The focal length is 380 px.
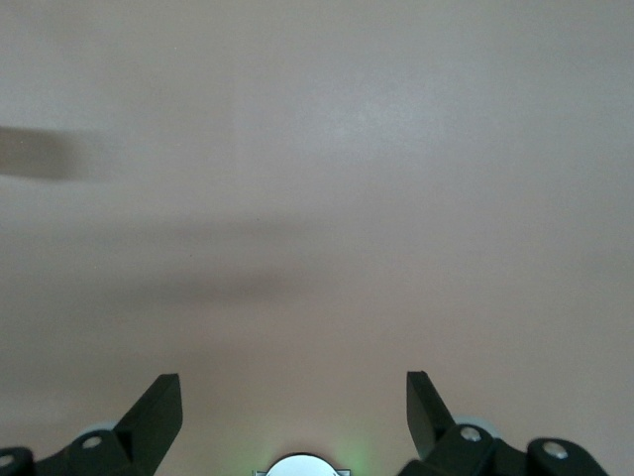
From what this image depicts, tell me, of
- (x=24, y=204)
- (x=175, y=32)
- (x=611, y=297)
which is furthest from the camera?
(x=611, y=297)

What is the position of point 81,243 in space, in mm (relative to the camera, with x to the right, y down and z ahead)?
(-400, 7, 641)

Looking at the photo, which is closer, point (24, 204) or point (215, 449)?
point (24, 204)

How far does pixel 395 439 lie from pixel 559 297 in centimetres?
39.8

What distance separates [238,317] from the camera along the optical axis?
0.67 metres

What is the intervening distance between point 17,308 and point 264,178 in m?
0.49

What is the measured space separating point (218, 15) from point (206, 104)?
0.13 metres

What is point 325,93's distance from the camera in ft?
1.97

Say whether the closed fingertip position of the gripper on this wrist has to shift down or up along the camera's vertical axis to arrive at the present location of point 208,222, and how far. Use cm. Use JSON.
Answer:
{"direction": "up", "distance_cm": 8.8}

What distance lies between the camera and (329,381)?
0.70 metres

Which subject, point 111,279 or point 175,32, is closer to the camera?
point 175,32

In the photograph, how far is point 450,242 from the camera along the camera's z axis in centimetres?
65.0

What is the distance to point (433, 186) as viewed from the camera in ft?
2.07

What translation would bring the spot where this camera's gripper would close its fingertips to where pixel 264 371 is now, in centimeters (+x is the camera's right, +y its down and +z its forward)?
(-8.9, 17.9, 52.9)

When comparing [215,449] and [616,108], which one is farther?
[215,449]

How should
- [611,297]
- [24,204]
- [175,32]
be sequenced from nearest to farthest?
[175,32]
[24,204]
[611,297]

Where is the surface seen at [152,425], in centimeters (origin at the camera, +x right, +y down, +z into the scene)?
(-5.4, 6.1, 12.4)

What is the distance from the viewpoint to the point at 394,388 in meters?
0.70

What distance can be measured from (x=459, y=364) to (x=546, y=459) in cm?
65.8

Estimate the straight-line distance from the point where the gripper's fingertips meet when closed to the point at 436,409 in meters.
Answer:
0.07

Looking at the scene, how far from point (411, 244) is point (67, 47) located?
62.3 cm

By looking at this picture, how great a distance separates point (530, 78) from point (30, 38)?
0.77 metres

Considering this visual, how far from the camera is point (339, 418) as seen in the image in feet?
2.34

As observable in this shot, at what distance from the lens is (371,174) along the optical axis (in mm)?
625

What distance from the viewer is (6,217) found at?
2.065 feet

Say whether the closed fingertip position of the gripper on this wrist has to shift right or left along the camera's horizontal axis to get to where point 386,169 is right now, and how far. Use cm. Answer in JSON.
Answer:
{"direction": "right", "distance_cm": 12.1}

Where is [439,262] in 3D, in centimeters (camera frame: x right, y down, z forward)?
(20.6, 3.9, 65.6)
